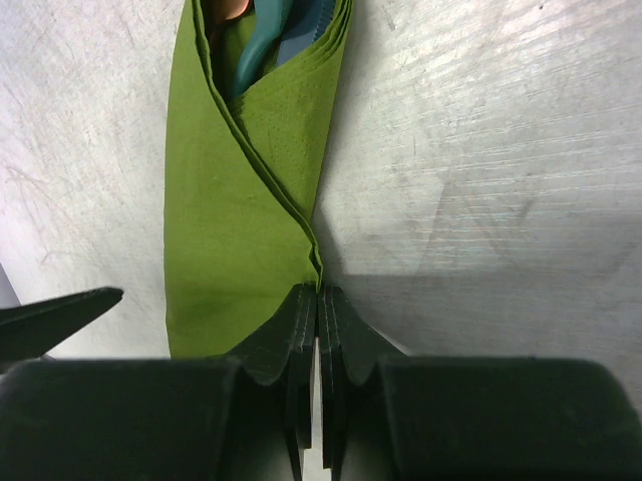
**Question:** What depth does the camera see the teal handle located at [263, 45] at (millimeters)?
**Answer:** 119

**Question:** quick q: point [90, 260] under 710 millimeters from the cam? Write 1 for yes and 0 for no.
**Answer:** 1

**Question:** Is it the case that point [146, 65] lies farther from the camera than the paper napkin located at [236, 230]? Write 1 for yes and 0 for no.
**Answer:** 1

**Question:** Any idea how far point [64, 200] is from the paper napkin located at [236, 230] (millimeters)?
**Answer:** 241

